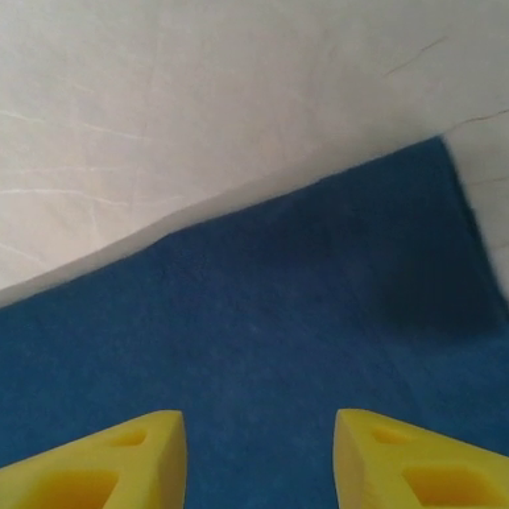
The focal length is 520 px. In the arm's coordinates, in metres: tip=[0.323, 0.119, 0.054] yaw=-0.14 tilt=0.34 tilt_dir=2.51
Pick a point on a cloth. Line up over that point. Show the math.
Cloth: pixel (344, 292)
Spot straight below the gripper: (305, 335)
Error right in the image: about 0.009 m
Error up in the image: about 0.012 m
Image right, in the arm's axes = (cos(yaw), sin(yaw)) = (cos(-0.14), sin(-0.14)) = (0.990, -0.140)
Image up, in the arm's axes = (-sin(yaw), cos(yaw)) = (0.140, 0.990)
Move = error right * image right + error up * image up = 0.009 * (0.990, -0.140) + 0.012 * (0.140, 0.990) = (0.011, 0.011) m
New position = tip + move = (0.323, 0.119) + (0.011, 0.011) = (0.334, 0.130) m
Distance to move = sqrt(0.011^2 + 0.011^2) = 0.016 m
Lined up to begin with (within 0.02 m)? 0.016 < 0.02, so yes
